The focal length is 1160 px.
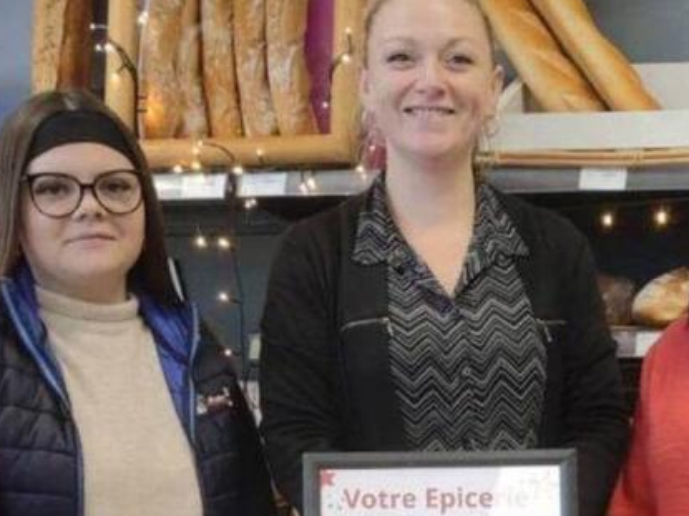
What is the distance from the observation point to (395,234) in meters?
1.47

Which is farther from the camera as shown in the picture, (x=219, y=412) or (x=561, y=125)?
(x=561, y=125)

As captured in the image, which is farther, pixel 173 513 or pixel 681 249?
pixel 681 249

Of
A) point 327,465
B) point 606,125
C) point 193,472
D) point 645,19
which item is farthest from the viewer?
point 645,19

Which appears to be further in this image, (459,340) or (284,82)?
(284,82)

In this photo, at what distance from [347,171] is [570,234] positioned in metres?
0.67

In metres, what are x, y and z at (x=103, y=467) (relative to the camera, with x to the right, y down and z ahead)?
(-0.27, 0.23, 1.31)

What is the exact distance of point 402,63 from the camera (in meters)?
1.42

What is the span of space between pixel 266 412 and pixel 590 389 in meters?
0.42

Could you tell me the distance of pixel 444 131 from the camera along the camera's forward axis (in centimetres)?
141

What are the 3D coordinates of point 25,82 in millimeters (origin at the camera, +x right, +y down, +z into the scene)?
(-742, -409, 2755)

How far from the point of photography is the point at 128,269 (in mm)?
1453

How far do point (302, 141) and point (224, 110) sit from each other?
0.21 metres

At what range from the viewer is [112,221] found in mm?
1382

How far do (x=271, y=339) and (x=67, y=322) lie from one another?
25 cm

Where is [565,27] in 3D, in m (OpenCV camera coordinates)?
(0.42, -0.43, 2.18)

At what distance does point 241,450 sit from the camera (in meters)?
1.46

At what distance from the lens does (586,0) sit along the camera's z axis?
2430 mm

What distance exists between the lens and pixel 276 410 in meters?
1.43

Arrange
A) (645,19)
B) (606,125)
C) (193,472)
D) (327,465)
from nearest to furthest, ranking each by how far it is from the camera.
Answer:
(327,465)
(193,472)
(606,125)
(645,19)

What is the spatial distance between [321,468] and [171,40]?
1.31 meters

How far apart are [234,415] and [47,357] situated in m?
0.25

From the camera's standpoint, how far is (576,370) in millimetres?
1475
